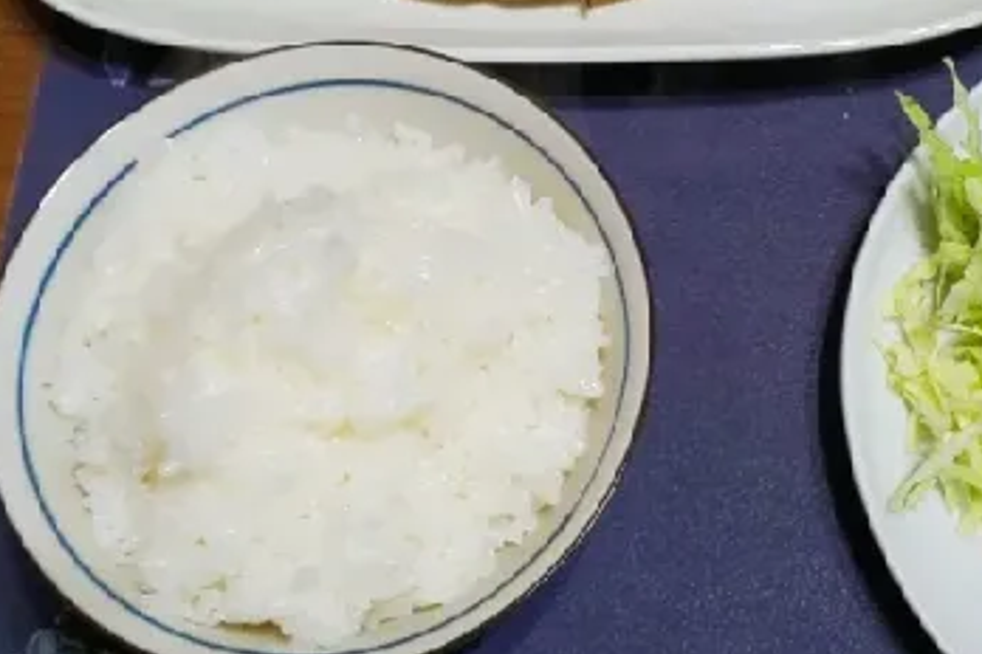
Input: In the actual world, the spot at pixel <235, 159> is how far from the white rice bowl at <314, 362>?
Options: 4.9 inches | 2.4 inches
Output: 2.4 inches
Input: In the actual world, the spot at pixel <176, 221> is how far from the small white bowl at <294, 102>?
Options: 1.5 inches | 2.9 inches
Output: 1.5 inches
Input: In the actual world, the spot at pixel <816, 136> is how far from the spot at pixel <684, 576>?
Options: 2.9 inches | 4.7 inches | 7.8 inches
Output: 4.7 inches
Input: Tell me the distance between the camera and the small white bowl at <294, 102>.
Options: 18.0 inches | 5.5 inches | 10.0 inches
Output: 18.0 inches
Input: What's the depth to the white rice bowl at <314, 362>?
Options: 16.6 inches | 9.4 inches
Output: 16.6 inches
